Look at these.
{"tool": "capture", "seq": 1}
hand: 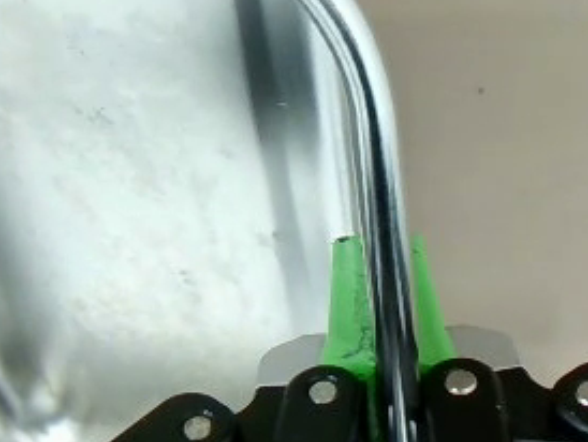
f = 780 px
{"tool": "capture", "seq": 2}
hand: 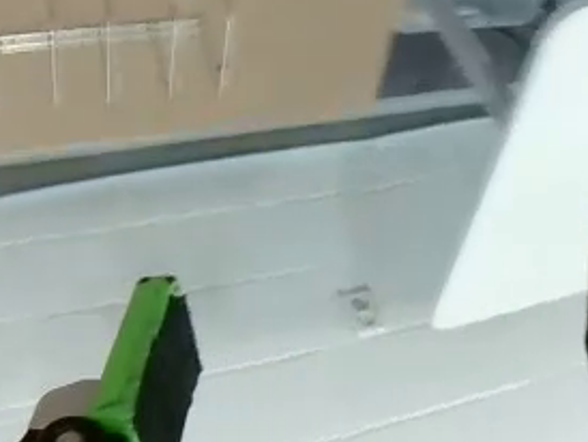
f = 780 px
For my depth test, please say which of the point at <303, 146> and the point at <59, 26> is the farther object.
the point at <303, 146>
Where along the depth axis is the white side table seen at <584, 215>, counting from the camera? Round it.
99 centimetres
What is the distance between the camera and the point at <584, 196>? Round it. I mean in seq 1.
22 centimetres
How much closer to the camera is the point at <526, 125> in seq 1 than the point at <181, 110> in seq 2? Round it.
43 centimetres
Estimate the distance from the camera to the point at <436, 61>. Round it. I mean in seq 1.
20 centimetres
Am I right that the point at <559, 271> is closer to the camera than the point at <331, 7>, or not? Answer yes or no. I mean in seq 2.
no
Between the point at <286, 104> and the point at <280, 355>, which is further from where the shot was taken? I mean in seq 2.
the point at <280, 355>
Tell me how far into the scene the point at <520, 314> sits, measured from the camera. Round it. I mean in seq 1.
24 centimetres
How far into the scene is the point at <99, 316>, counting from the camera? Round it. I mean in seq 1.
26 centimetres
